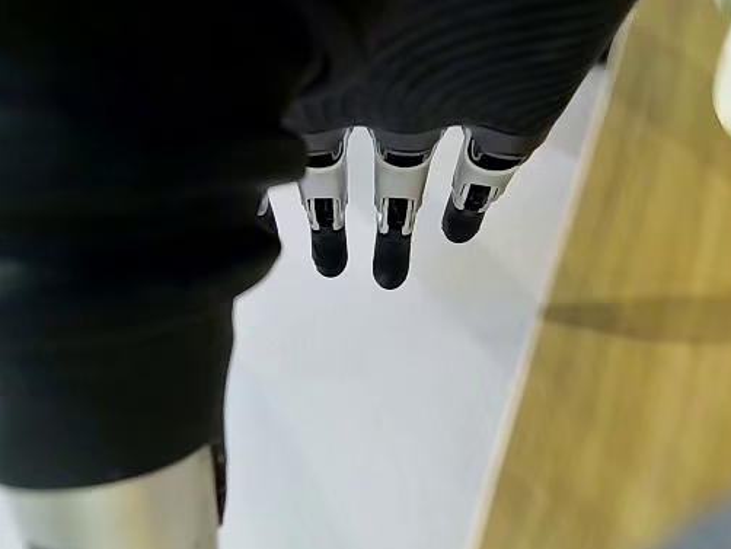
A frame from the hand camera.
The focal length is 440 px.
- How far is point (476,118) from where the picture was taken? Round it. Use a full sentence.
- The depth of point (476,118) is 8 centimetres.
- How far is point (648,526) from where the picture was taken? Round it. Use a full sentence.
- The depth of point (648,526) is 14 centimetres.
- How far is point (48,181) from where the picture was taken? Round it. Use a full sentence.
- The depth of point (48,181) is 4 centimetres.
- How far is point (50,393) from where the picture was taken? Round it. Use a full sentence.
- The depth of point (50,393) is 5 centimetres.
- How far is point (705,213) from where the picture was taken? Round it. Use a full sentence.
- The depth of point (705,213) is 16 centimetres.
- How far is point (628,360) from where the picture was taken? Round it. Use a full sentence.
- The depth of point (628,360) is 16 centimetres.
